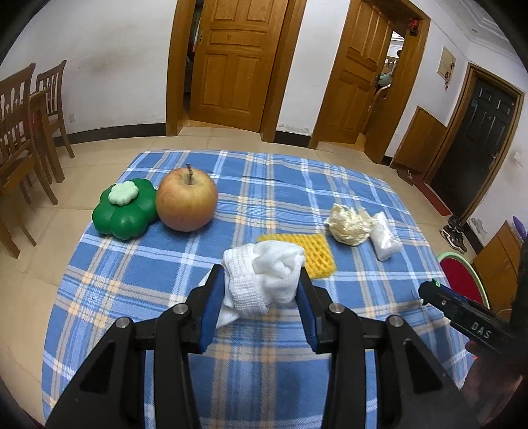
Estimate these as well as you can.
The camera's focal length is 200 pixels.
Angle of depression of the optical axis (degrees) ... 42
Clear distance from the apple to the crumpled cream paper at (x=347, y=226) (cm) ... 12.8
